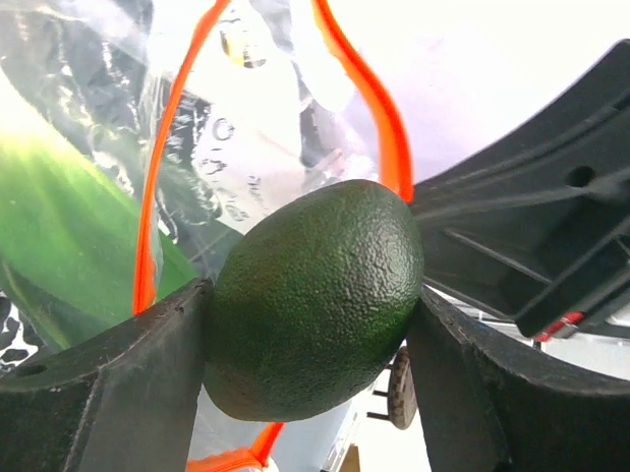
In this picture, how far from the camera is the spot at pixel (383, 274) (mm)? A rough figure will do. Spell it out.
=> One hundred nineteen millimetres.
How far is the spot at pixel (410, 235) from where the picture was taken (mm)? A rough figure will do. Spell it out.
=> One hundred twenty-nine millimetres.
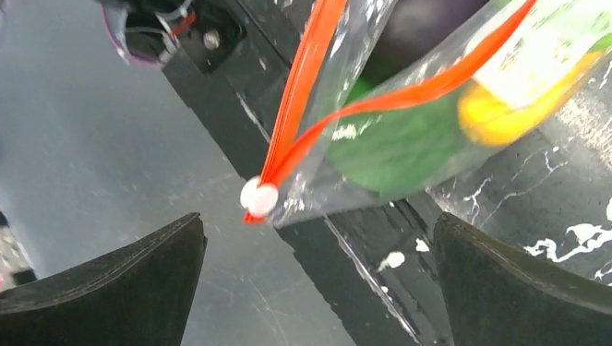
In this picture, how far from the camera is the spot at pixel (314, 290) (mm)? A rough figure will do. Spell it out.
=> Four hundred eleven millimetres.
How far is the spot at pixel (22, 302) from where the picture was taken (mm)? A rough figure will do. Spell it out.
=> Sixty-seven millimetres.
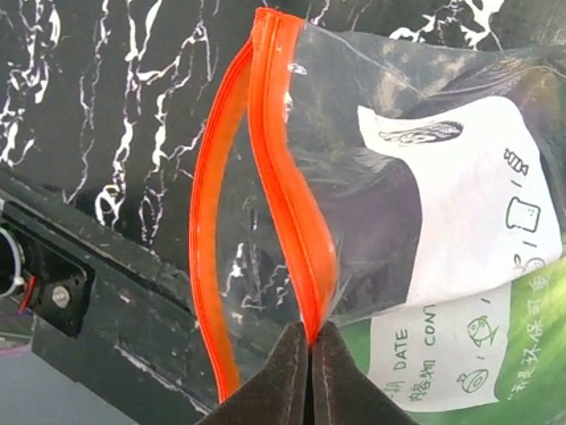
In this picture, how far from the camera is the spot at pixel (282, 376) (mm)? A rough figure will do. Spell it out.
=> One hundred four millimetres.
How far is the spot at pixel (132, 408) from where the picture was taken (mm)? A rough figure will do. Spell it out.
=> Four hundred ninety millimetres.
